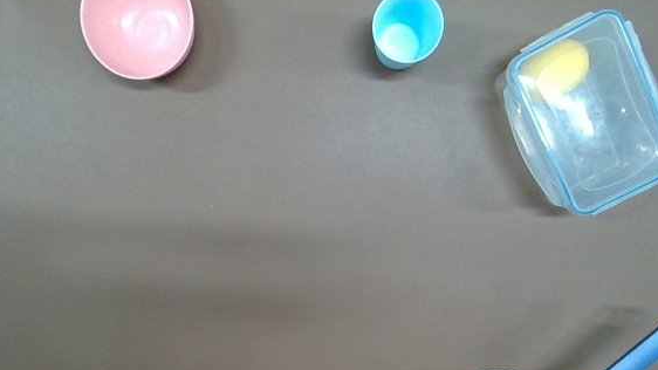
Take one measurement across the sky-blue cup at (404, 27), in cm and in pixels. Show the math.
Actual span ≈ 8.5 cm
Opposite edges: (375, 42), (440, 9)
Span in pixels = √((440 - 375)² + (42 - 9)²) = 73 px
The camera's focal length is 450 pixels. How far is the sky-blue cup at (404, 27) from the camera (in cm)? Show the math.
Distance from the camera = focal length · actual span / span in pixels = 450 · 8.5 / 73 = 52.4 cm
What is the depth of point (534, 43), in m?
0.501
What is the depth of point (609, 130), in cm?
53.9
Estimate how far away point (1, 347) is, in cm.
66.1
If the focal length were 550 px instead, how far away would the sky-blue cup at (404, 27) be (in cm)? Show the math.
Distance from the camera = focal length · actual span / span in pixels = 550 · 8.5 / 73 = 64.0 cm
